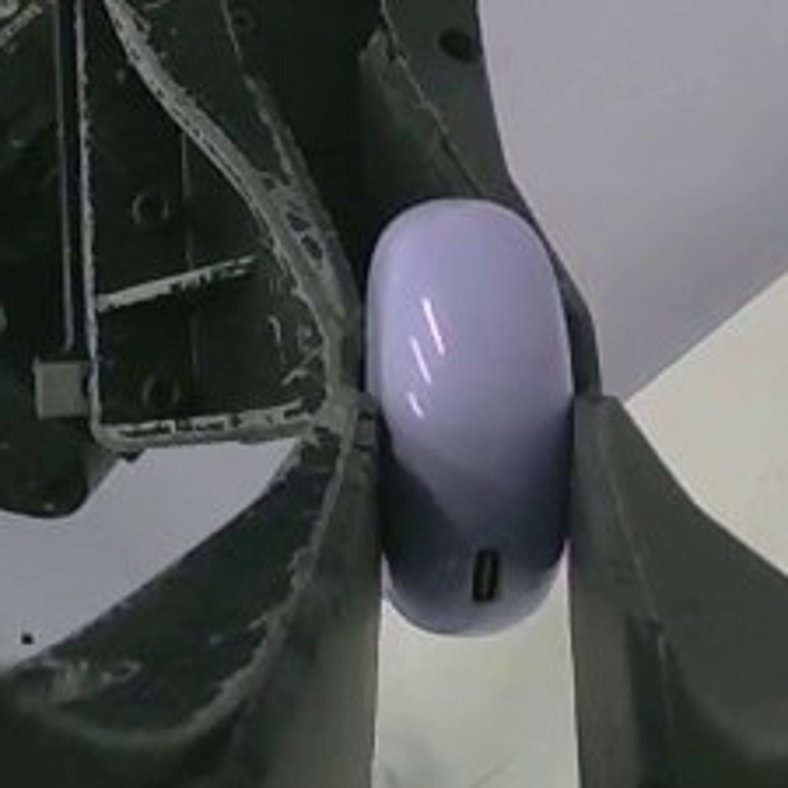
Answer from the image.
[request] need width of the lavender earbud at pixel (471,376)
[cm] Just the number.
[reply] 1.9
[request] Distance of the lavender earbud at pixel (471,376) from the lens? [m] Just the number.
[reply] 0.138
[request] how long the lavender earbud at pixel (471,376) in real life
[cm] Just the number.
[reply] 4.7
